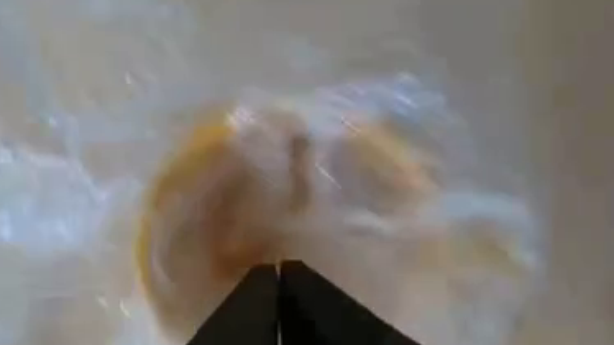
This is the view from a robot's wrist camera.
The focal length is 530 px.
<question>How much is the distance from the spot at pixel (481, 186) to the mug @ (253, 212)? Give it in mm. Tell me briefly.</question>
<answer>Close to 104 millimeters.</answer>
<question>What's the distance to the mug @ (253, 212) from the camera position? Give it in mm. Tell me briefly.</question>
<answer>Close to 225 millimeters.</answer>
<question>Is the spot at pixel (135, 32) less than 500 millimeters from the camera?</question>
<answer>yes</answer>
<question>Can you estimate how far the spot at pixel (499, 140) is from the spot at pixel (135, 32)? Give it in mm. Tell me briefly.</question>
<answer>175 millimeters or so.</answer>
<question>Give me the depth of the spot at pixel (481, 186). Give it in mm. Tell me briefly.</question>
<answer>The depth is 252 millimeters.</answer>
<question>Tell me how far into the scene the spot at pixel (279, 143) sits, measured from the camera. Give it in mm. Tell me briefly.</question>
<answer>Roughly 230 millimeters from the viewpoint.</answer>
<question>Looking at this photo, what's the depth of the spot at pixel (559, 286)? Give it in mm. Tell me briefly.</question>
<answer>252 millimeters or so.</answer>
